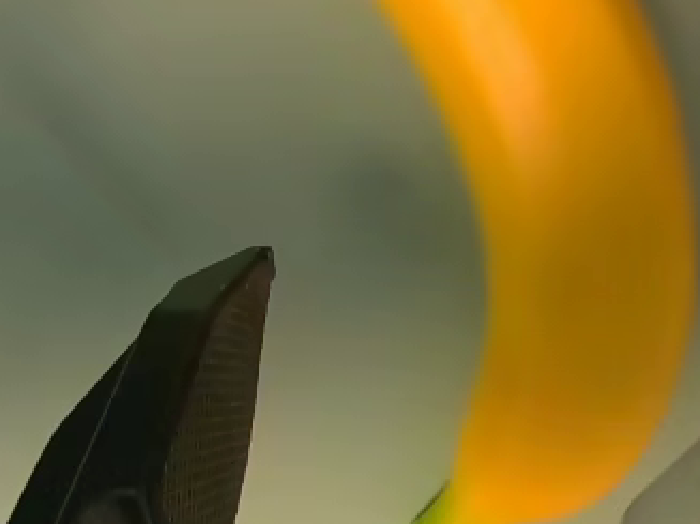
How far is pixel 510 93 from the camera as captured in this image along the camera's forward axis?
14.3 cm

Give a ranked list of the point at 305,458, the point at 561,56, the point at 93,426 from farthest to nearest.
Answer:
the point at 305,458 → the point at 561,56 → the point at 93,426

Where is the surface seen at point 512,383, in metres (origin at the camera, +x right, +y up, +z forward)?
(0.032, -0.024, 0.166)

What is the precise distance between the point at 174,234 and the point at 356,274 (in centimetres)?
3.6

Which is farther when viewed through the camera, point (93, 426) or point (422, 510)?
point (422, 510)

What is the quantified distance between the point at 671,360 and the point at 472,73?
7.1 centimetres

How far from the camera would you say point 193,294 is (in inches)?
4.37

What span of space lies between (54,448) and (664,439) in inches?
5.56

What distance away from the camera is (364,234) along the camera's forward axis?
169 mm

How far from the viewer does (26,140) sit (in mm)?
163

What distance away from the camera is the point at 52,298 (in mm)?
173

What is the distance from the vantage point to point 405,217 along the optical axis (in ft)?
0.55

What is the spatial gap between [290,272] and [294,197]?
1.6 cm

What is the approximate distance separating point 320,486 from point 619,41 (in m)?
0.11

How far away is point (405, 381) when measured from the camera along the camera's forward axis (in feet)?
0.59

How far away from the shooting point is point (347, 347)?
0.18 m

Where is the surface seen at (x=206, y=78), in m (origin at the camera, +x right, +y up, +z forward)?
(-0.026, 0.034, 0.159)

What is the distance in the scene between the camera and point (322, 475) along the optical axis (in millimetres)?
186

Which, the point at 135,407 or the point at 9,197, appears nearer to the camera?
the point at 135,407

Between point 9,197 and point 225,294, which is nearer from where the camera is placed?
point 225,294

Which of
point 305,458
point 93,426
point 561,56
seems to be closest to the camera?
point 93,426

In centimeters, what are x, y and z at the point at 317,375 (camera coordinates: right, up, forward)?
(-0.6, -2.3, 17.9)

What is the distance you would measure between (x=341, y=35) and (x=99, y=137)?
49 millimetres
